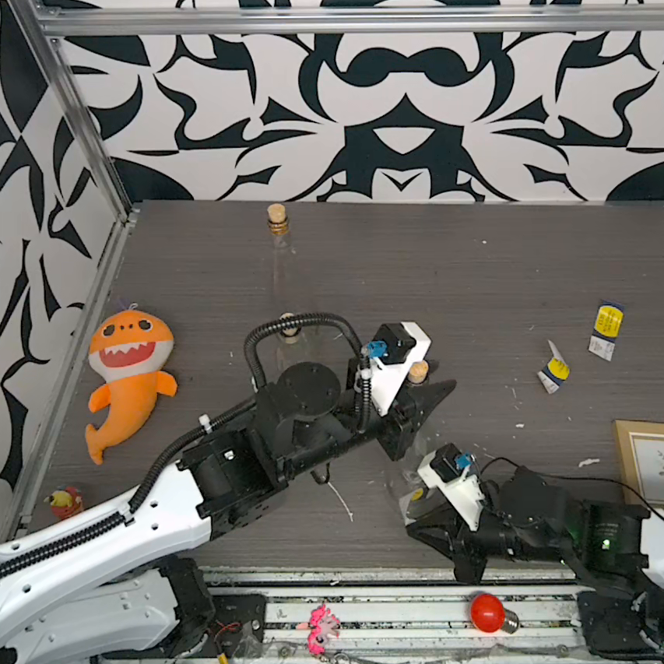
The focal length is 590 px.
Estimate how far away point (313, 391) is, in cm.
51.1
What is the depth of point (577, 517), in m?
0.617
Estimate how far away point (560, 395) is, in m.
0.963
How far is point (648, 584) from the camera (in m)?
0.575
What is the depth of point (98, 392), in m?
0.909
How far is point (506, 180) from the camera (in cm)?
123.2
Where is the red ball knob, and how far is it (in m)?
(488, 613), 0.737 m
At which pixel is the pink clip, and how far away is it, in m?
(324, 627), 0.751 m
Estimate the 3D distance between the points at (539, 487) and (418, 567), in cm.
29.4
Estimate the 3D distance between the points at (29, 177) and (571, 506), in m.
0.920
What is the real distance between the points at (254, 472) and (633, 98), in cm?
94.8
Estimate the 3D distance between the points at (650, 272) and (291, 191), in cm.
73.2
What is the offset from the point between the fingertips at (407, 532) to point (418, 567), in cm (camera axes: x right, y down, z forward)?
1.8, 7.5, 5.9
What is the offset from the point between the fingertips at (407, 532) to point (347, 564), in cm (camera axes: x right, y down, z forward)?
-7.9, 7.4, 6.5
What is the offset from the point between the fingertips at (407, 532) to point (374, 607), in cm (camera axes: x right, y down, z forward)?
-4.2, 11.5, 3.5
